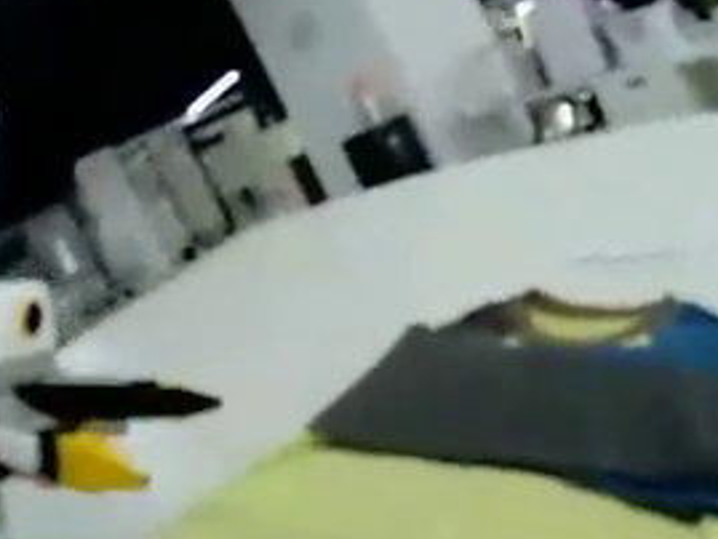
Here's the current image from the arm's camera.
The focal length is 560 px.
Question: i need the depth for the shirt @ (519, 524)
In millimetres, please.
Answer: 252

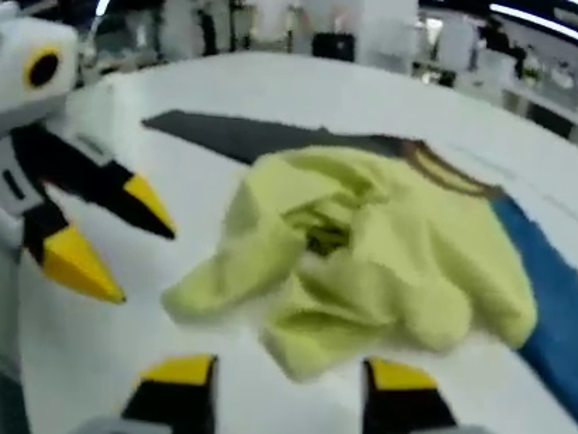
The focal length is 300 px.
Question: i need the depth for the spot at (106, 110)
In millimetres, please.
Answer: 612

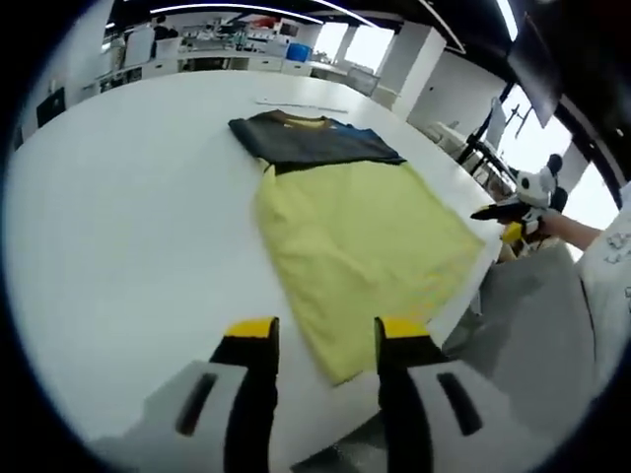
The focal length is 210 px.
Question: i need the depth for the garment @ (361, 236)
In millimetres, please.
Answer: 225

